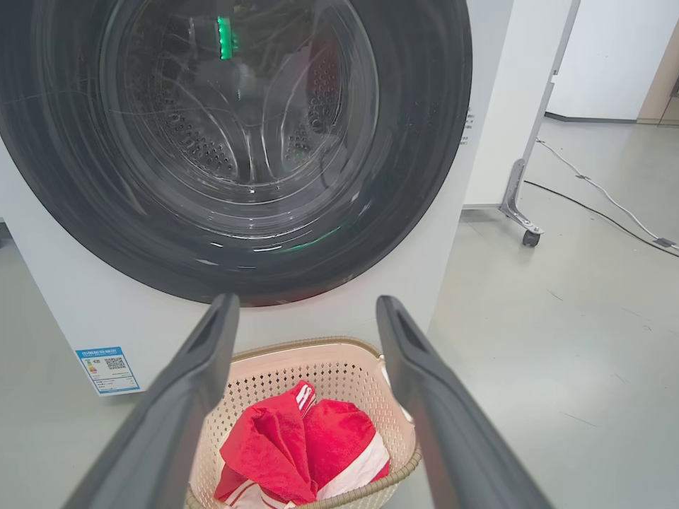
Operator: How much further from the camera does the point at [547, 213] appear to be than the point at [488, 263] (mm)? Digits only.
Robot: 330
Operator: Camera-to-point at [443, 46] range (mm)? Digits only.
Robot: 330
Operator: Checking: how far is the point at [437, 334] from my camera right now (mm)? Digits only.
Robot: 754
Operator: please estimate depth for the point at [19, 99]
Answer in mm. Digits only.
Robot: 276
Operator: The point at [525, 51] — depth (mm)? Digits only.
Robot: 929
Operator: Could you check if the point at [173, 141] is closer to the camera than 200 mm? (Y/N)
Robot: N
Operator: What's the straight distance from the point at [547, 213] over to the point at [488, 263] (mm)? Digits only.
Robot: 520
